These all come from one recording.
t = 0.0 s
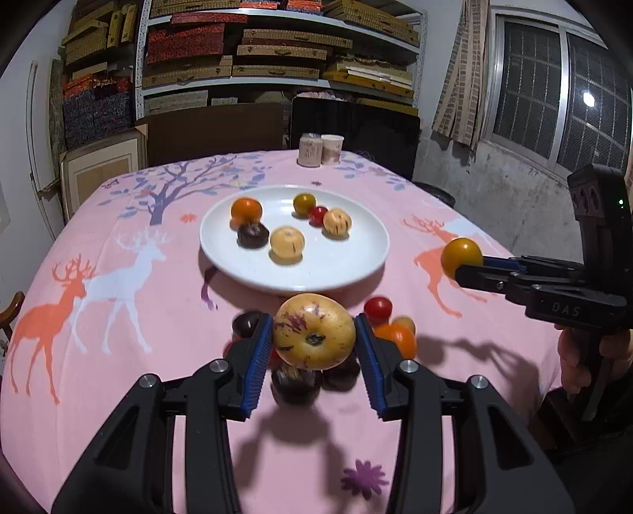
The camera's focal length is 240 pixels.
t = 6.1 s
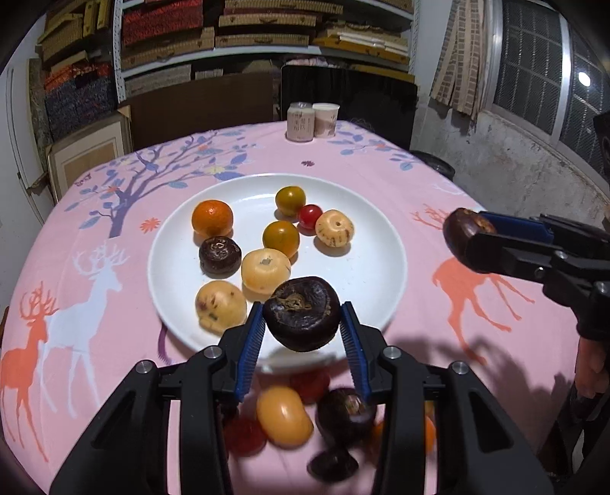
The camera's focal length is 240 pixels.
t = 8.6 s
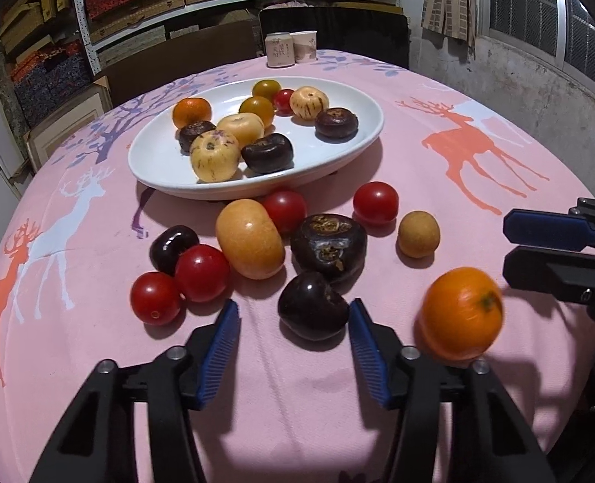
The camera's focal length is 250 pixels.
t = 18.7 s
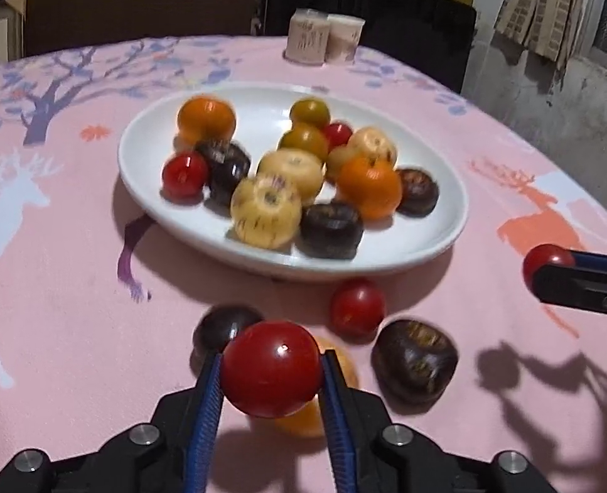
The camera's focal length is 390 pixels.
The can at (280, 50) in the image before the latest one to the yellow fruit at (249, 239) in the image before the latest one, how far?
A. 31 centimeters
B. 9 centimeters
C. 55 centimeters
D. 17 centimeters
C
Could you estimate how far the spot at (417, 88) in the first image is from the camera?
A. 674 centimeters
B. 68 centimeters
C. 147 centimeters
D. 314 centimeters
C
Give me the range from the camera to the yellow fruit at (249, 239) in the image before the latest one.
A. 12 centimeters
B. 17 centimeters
A
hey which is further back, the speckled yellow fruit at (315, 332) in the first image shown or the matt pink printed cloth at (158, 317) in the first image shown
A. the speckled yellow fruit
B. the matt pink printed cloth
B
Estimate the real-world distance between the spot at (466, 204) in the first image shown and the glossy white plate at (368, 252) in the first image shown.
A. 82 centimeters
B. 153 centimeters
B
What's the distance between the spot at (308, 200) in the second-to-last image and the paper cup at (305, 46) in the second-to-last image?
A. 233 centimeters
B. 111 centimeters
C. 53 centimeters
C
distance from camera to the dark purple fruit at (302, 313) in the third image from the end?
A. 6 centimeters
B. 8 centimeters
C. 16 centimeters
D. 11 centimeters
D
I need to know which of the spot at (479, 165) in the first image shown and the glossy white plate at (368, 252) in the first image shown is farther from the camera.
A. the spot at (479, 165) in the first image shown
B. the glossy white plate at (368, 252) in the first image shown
A
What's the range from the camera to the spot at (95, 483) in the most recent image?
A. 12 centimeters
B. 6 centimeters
B
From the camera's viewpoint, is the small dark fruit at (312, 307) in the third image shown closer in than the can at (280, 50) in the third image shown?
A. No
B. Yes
B
